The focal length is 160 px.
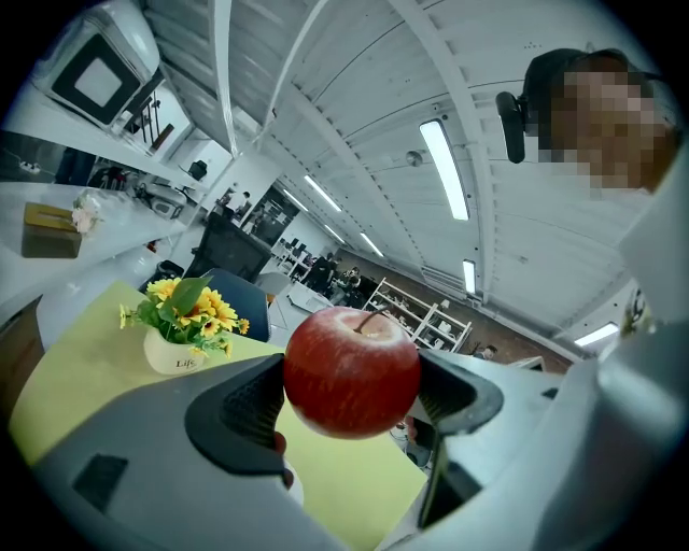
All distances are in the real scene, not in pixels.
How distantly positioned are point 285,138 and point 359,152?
2.09 meters

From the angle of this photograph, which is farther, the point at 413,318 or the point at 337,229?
the point at 337,229

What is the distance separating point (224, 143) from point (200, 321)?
1608 millimetres

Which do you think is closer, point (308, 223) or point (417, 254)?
point (417, 254)

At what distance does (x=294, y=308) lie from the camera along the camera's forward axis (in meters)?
3.27

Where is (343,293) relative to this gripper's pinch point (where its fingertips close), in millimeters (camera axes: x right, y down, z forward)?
(-86, 490, 4542)

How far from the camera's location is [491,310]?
10.652ft

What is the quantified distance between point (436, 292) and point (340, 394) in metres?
5.09

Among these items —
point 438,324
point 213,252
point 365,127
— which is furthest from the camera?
point 438,324

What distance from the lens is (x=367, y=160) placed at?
2.39 m

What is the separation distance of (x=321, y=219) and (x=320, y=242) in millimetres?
752

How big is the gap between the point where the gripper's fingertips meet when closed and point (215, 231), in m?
1.15

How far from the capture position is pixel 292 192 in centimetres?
475.7

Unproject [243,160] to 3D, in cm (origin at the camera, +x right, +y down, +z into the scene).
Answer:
(-306.9, -340.1, 380.2)

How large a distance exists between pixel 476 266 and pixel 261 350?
382.4cm

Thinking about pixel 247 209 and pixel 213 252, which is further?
pixel 247 209

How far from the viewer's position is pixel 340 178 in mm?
3355

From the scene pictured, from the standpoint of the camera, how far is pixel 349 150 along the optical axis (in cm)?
232.3

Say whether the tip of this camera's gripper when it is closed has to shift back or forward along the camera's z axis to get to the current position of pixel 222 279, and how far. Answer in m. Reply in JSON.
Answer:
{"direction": "forward", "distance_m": 0.506}

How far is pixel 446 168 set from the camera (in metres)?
1.26

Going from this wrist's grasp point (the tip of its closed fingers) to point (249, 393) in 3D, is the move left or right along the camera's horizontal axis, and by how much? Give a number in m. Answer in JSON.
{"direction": "left", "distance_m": 0.057}

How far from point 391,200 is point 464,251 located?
69.46 inches

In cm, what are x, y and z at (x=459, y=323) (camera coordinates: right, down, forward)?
(274.3, 119.8, 343.0)

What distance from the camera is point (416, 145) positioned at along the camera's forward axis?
1.61 meters

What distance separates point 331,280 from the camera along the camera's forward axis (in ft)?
15.47

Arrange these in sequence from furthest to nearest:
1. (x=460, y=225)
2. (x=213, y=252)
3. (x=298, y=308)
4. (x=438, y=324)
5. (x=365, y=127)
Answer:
(x=438, y=324) → (x=298, y=308) → (x=460, y=225) → (x=365, y=127) → (x=213, y=252)

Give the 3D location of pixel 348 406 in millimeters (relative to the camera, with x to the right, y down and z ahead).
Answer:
(1, 63, 65)
